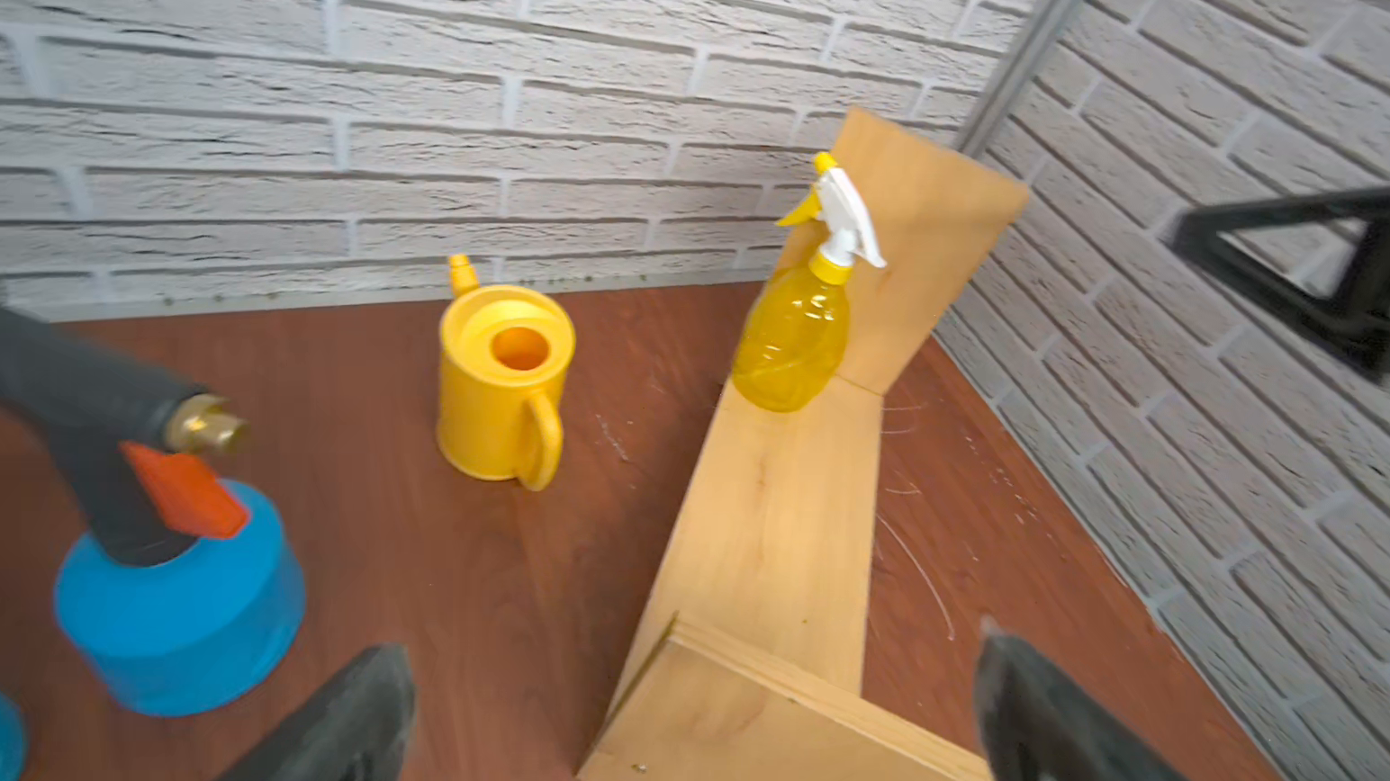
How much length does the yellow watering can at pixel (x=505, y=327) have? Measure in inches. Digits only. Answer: 5.8
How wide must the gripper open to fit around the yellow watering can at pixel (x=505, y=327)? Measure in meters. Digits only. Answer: 0.085
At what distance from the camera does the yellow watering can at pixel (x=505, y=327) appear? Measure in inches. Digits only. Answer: 17.7
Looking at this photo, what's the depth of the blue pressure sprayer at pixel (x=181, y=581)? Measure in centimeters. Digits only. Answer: 29.2
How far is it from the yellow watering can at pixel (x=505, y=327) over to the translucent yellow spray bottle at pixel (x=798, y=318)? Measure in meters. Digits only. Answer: 0.228
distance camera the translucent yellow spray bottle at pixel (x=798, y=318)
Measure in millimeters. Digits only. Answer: 492
